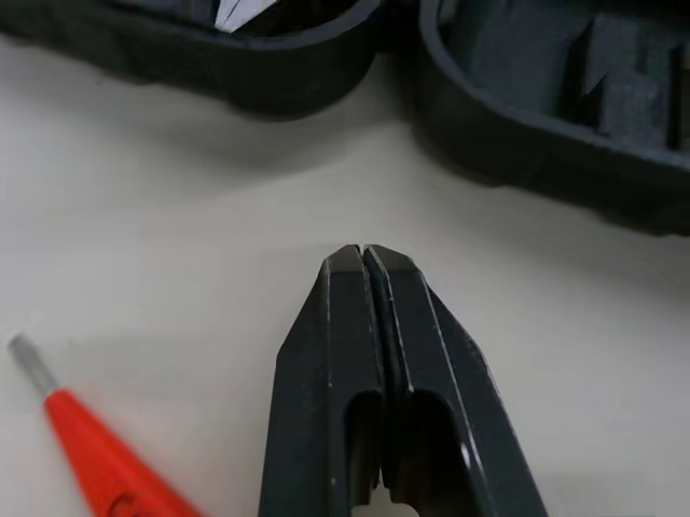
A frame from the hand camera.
How far off is the orange screwdriver at pixel (93,458) from whoever took this picture (metres)? Leave out the unit.
Answer: 0.081
Work out which of pixel (228,182) and pixel (501,122) is closer to the camera.
Answer: pixel (501,122)
Please tell me the depth of pixel (164,431) as seen from the camera. Report lengths in metres. Leave out the unit.
Answer: 0.088
How far is pixel (45,386) from me, looking through this camera (metres)? Leave out the unit.
Answer: 0.093
